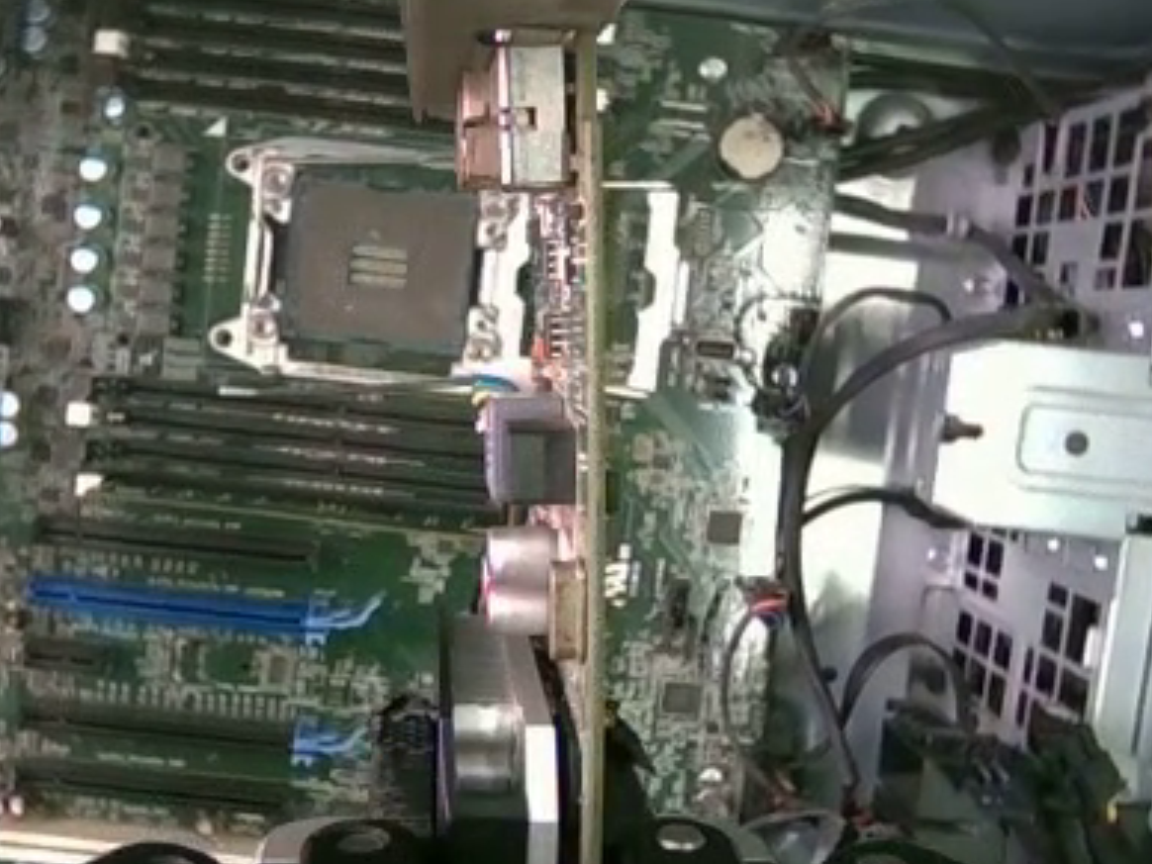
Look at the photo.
Input: For a 1 inch opening, is the CPU socket @ [378, 268] narrow enough?
(A) Yes (B) No
Output: (B) No
Input: Which is closer to where the photo was taken from, the motherboard @ [200, 313] or the silver bracket @ [1064, 437]?
(A) the silver bracket (B) the motherboard
Output: (A) the silver bracket
Input: How far does the CPU socket @ [378, 268] lie from the point of view of this shot?
(A) 15 inches (B) 21 inches (C) 31 inches (D) 10 inches
Output: (A) 15 inches
